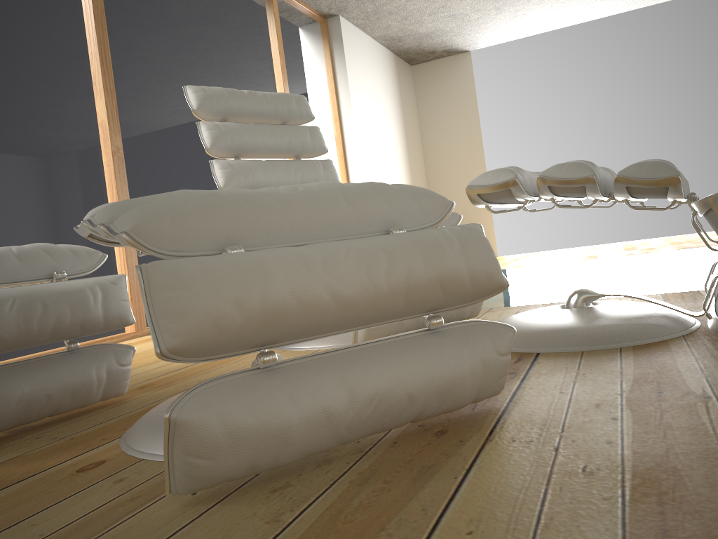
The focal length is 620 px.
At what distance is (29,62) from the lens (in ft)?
8.96

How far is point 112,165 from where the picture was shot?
3089 mm

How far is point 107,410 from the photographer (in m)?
1.40

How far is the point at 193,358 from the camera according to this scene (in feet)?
2.49

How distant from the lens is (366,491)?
0.73m

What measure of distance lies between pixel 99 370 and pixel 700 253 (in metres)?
3.52

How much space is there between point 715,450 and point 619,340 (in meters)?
0.66

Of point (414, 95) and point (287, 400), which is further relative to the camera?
point (414, 95)

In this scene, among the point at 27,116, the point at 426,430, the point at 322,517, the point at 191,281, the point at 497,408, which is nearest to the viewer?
the point at 322,517

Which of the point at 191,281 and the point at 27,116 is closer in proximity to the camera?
the point at 191,281

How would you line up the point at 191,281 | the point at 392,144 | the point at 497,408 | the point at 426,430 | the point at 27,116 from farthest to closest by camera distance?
the point at 392,144 > the point at 27,116 > the point at 497,408 > the point at 426,430 > the point at 191,281

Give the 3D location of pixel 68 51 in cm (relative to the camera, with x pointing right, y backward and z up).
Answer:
(-137, -294, 94)

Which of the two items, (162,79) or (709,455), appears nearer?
(709,455)

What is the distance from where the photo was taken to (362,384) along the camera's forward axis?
838 mm

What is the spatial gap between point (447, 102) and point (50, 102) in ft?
17.7

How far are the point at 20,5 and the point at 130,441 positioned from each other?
244 cm

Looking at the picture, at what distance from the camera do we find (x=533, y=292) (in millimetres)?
2733

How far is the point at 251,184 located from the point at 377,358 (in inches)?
57.9

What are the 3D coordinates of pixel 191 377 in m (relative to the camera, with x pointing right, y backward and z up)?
(-0.46, -1.68, -0.34)

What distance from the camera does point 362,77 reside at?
6047 millimetres

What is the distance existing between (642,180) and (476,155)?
625cm

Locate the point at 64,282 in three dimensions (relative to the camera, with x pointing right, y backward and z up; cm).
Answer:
(-64, -135, -7)

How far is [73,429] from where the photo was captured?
4.10 ft
